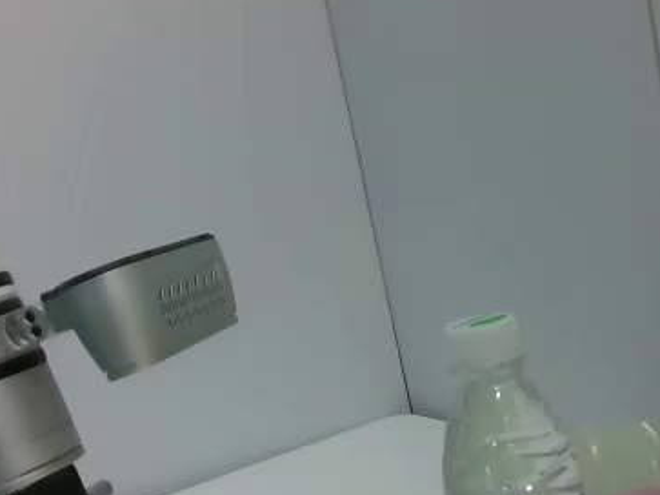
Pixel 600,8 has a depth from the camera of 27.8 inches.
Pixel 408,210 is at a depth of 38.2 inches.
Pixel 368,137 sits 39.4 inches from the camera.
Measured from the camera, pixel 608,414 is 31.3 inches away.
The distance from pixel 30,301 to pixel 368,137 is 13.0 inches.
From where the picture was taken, pixel 330,483 is about 34.3 inches away.
The estimated depth of pixel 68,232 from the camera is 35.5 inches.
